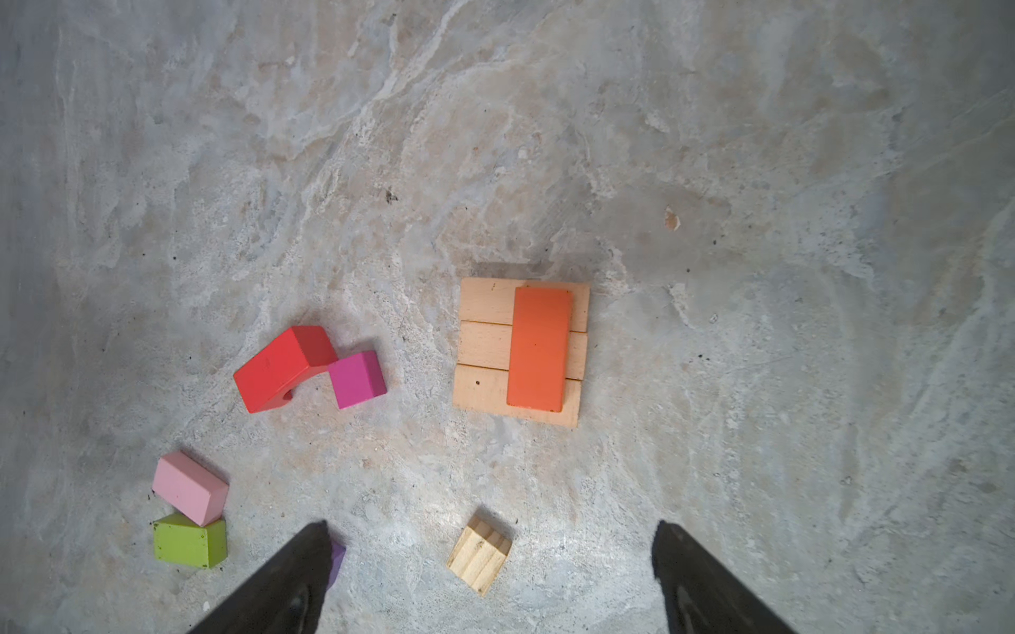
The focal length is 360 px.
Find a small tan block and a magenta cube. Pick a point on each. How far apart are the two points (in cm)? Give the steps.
Small tan block: at (477, 553), depth: about 21.5 cm
Magenta cube: at (357, 378), depth: about 23.5 cm
Offset in the image plane: about 12.6 cm
Depth offset = 23.5 - 21.5 = 2.0 cm
Total distance = sqrt(offset in the image plane^2 + depth offset^2) = sqrt(12.6^2 + 2.0^2) = 12.8 cm
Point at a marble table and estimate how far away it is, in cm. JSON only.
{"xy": [714, 164], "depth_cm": 18.8}
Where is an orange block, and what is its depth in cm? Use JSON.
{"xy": [540, 349], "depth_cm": 18.7}
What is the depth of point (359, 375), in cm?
23.4
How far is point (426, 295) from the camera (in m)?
0.236
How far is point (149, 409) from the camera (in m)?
0.313
